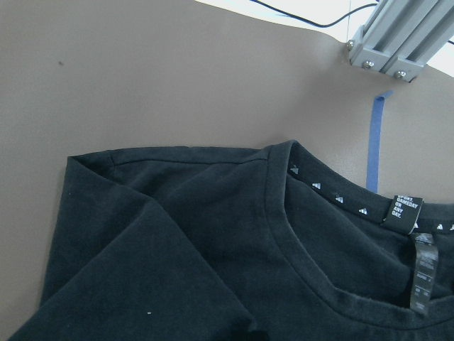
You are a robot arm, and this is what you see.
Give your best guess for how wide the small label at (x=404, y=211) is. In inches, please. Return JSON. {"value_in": 0.9}
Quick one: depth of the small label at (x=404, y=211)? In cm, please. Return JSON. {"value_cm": 25.9}
